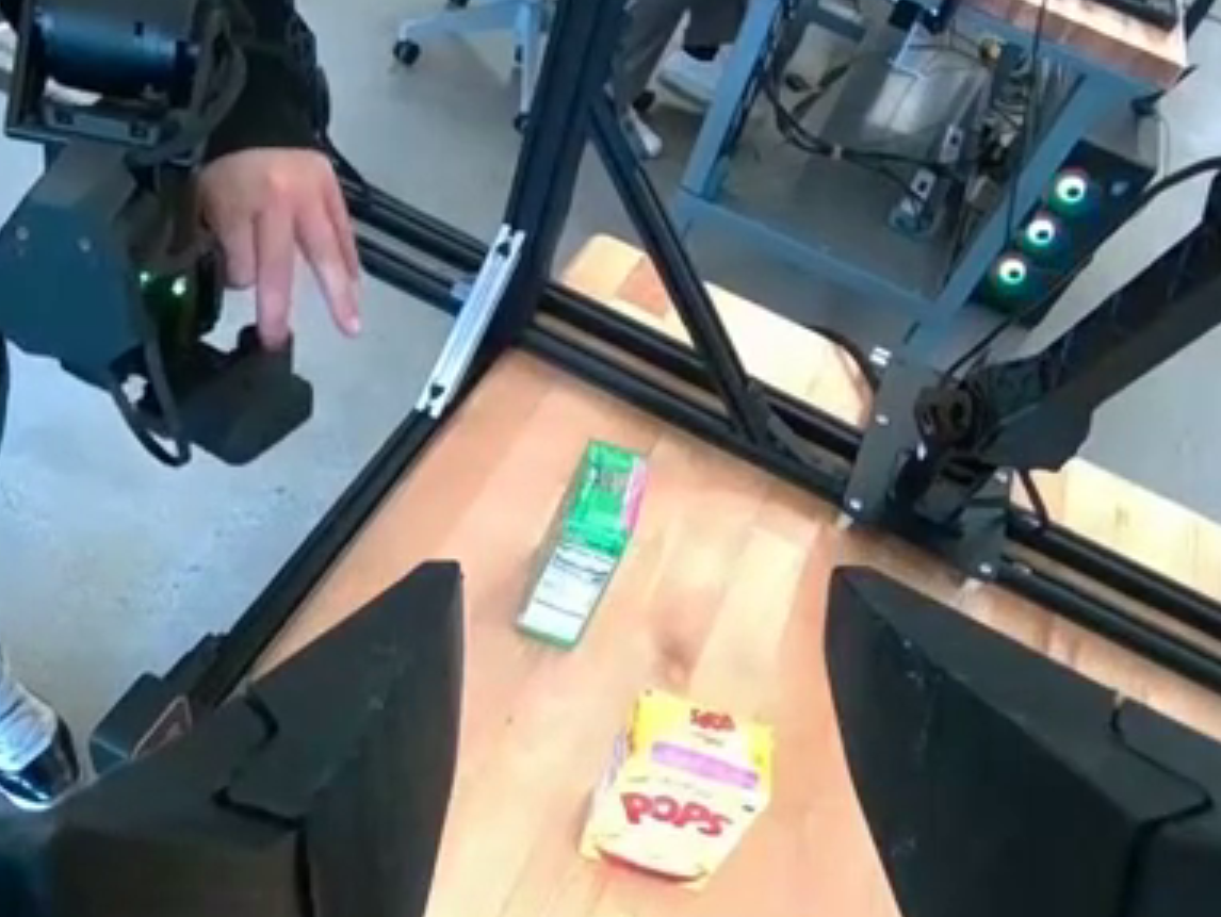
Q1. How wide must the gripper open to fit around the yellow box @ (679, 797), in millimetres? Number only.
A1. 76

Q2. How far back from the lens is the green box @ (602, 503), in millimetres? Number only.
A2. 600

Q3. So how far away from us is the yellow box @ (679, 797) in this picture, in millimetres? Number only.
A3. 521

